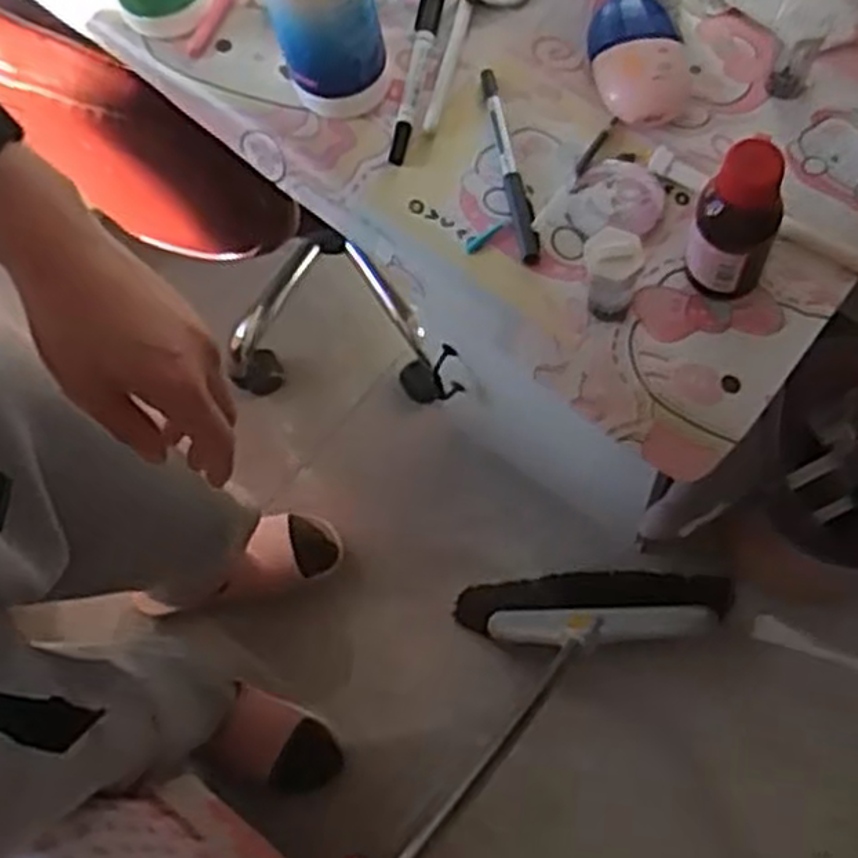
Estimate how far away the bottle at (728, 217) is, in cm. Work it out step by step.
Opposite edges: (768, 138), (705, 294)
True size parallel to the image plane ~ 8.8 cm
Size in the image = sqrt((768 - 705)**2 + (294 - 138)**2) = 168 px
Focal length ~ 980 px
Distance from the camera = focal length * true size / size in the image = 980 * 8.8 / 168 = 51.3 cm
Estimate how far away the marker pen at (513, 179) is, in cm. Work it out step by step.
Opposite edges: (487, 68), (534, 266)
True size parallel to the image plane ~ 12.0 cm
Size in the image = sqrt((534 - 487)**2 + (266 - 68)**2) = 204 px
Distance from the camera = focal length * true size / size in the image = 980 * 12.0 / 204 = 57.6 cm
